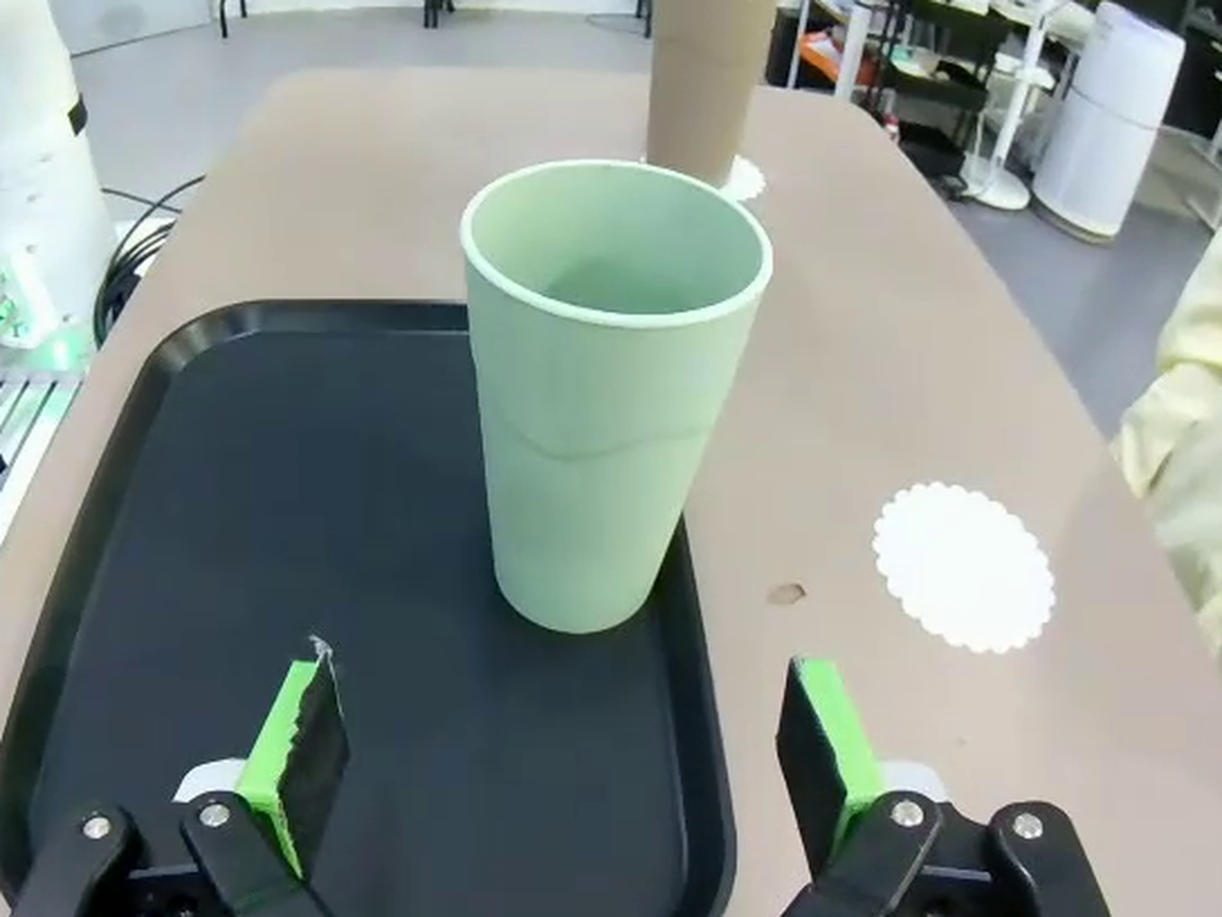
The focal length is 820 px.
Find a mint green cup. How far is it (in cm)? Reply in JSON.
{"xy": [612, 394], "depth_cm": 20.8}
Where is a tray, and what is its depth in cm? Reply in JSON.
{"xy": [158, 560], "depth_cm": 32.1}
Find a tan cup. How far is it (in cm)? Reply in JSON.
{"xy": [706, 68], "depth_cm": 49.8}
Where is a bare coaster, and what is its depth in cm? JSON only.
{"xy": [967, 565], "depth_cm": 34.6}
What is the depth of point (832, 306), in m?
0.483
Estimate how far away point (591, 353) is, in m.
0.199
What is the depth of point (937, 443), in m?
0.402
